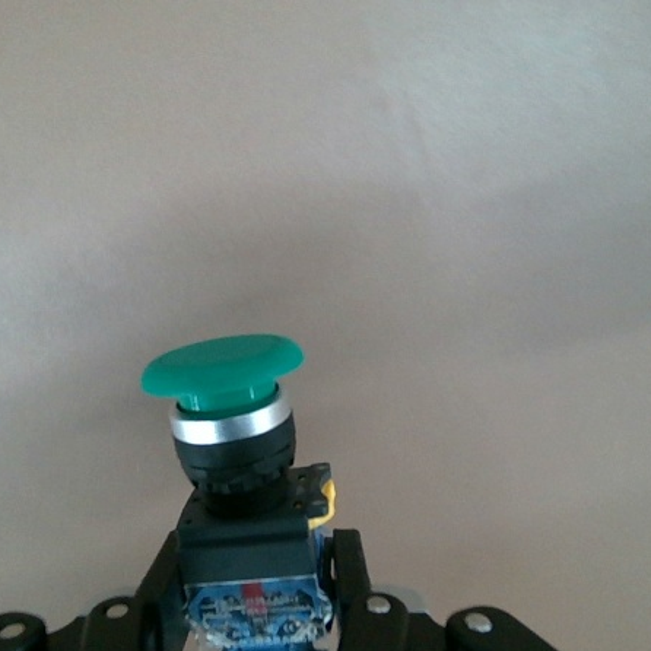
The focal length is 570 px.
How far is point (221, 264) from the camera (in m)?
0.289
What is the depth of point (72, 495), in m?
0.339
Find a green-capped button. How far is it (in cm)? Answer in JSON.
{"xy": [226, 375], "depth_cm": 12.3}
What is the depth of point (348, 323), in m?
0.292
